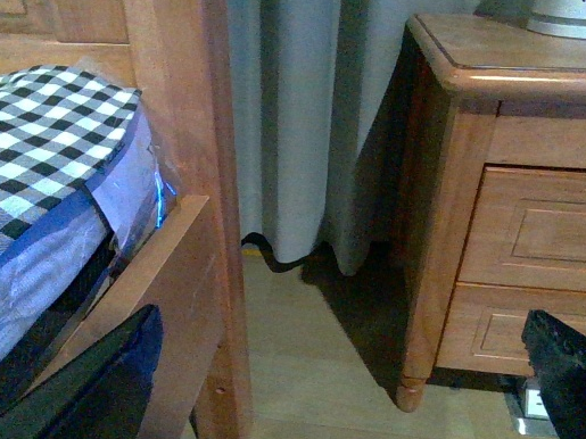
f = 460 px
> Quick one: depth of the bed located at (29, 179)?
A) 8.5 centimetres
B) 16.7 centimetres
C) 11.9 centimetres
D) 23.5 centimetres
D)
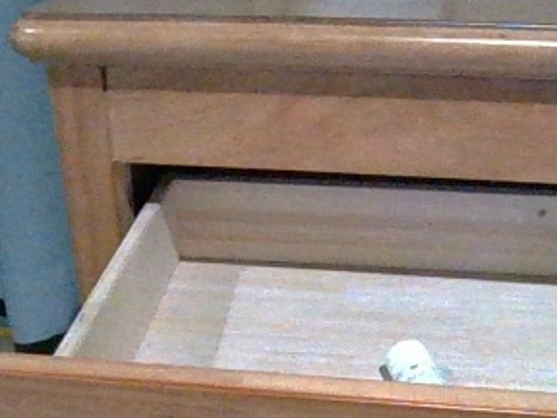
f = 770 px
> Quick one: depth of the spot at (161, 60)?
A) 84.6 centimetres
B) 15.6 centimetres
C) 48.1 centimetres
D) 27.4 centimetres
C)
